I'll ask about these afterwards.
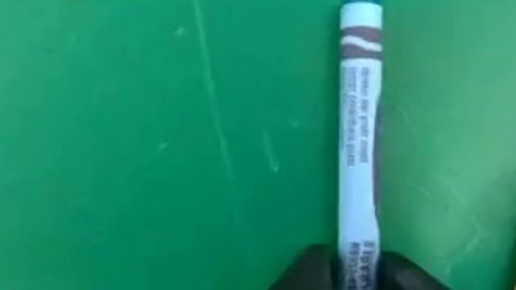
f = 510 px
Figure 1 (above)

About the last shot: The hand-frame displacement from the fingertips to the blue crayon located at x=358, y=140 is zero centimetres to the right, three centimetres up and zero centimetres forward.
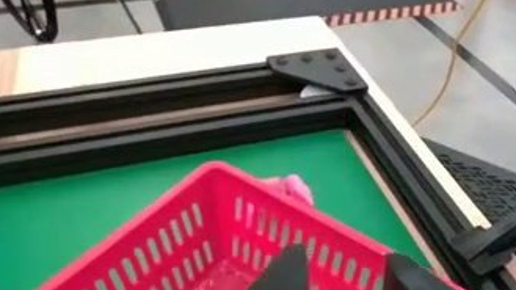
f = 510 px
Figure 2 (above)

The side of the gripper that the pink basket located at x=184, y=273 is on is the left.
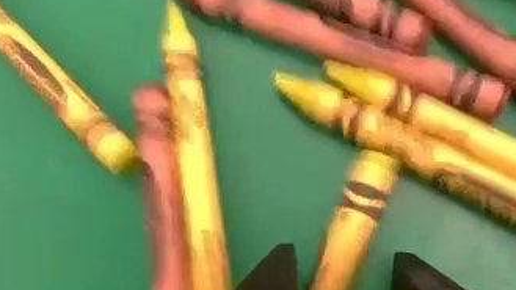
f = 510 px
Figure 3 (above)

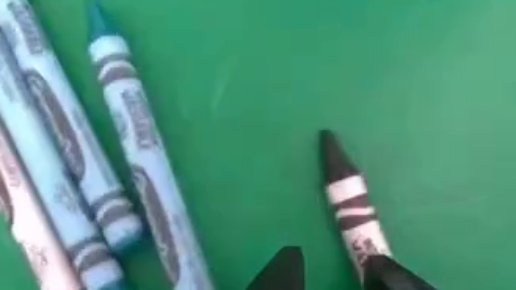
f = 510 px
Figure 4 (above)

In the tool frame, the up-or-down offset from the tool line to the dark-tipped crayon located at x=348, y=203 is one centimetre up.
